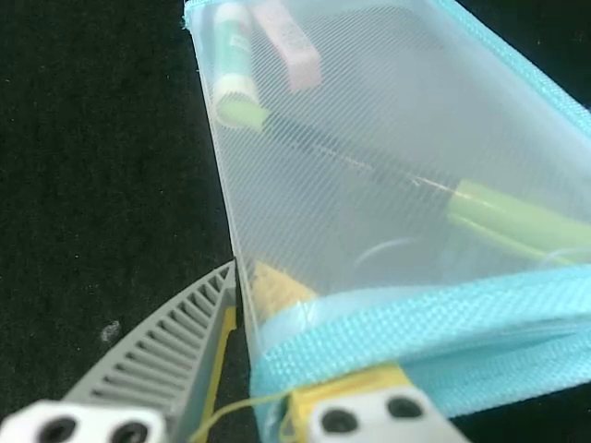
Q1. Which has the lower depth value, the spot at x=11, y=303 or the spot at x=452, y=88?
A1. The spot at x=452, y=88.

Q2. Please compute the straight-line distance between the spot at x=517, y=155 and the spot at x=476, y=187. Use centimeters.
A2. 2.6 cm.

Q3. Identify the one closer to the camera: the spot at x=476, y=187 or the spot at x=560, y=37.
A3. The spot at x=476, y=187.

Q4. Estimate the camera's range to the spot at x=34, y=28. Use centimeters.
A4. 29.3 cm.

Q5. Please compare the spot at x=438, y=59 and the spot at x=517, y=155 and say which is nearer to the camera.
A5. The spot at x=517, y=155.

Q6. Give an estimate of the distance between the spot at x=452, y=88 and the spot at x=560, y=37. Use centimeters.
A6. 14.9 cm.

